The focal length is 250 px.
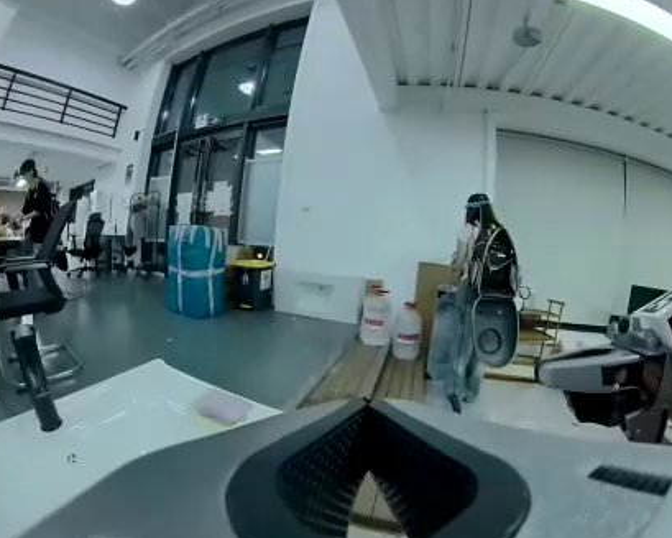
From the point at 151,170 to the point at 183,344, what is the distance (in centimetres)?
460.2

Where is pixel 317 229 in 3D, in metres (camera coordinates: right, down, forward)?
(-0.215, -0.461, 2.910)

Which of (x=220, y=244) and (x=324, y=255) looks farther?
(x=324, y=255)

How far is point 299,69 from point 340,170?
5.374ft

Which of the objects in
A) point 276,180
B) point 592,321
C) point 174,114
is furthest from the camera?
point 174,114

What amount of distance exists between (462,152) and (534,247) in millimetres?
1325

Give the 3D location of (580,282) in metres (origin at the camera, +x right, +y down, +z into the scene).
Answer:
(2.776, 0.129, 2.053)

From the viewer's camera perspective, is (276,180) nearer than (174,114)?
Yes

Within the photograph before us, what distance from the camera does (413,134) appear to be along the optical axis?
2.45m

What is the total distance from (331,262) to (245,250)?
1.24 m

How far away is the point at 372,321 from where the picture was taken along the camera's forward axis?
7.459 ft

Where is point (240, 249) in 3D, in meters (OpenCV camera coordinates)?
(-1.245, -0.259, 3.211)

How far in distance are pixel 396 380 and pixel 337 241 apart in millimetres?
1647

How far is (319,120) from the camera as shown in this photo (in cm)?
281.8

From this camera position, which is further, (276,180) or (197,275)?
(276,180)

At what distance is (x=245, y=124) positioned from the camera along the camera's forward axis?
3.54m

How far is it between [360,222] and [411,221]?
22.08 inches

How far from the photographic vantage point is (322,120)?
9.205 feet

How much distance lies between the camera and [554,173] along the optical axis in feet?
6.82

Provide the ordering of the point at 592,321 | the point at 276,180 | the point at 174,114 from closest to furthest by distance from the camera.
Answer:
1. the point at 592,321
2. the point at 276,180
3. the point at 174,114

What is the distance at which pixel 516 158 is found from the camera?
221.8 centimetres

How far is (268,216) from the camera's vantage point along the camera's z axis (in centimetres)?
357.3

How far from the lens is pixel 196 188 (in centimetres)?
395.0
